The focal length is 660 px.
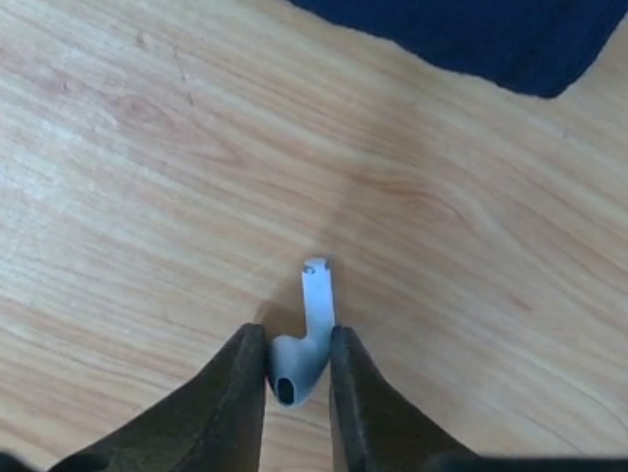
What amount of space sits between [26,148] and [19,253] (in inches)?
0.95

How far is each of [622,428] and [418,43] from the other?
10.6cm

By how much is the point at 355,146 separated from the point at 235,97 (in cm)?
2.7

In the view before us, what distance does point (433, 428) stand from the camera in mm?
90

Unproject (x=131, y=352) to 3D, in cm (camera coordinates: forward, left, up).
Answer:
(15.5, 4.3, -2.7)

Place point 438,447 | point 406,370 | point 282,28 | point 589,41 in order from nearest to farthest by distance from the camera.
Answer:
1. point 438,447
2. point 589,41
3. point 282,28
4. point 406,370

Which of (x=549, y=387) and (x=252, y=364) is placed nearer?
(x=252, y=364)

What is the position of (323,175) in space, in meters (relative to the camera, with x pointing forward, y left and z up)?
(0.140, -0.002, 0.013)

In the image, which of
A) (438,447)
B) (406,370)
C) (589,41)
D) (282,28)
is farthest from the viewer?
(406,370)

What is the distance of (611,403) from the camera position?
15.4 centimetres

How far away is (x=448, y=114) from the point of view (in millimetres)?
135

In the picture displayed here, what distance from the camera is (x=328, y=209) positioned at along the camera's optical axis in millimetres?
142

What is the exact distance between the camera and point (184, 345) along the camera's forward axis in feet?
0.504

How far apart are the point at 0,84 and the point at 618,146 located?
0.128m

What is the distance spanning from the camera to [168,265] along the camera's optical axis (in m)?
0.148

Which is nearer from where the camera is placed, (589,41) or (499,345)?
(589,41)

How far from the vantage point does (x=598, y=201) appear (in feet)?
0.457

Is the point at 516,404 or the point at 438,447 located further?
the point at 516,404

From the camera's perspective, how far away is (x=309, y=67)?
5.23 inches

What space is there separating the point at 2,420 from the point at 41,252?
47 mm

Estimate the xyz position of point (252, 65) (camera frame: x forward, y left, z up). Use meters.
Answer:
(0.133, 0.012, 0.034)

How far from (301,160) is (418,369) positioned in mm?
56

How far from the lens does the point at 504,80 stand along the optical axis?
0.117m
